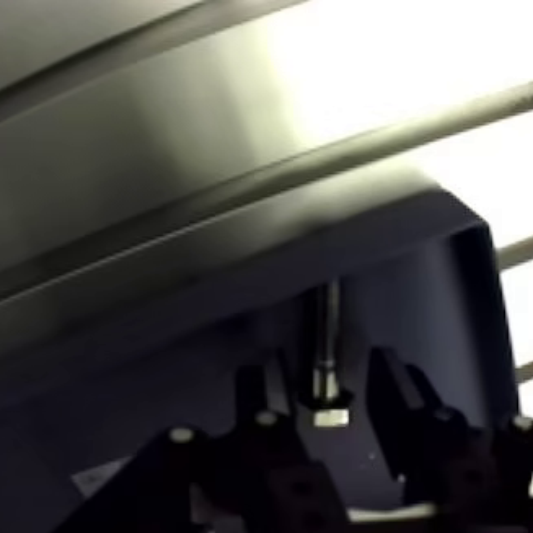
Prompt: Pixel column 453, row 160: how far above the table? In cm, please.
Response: 0.0

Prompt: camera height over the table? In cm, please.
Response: 17.2

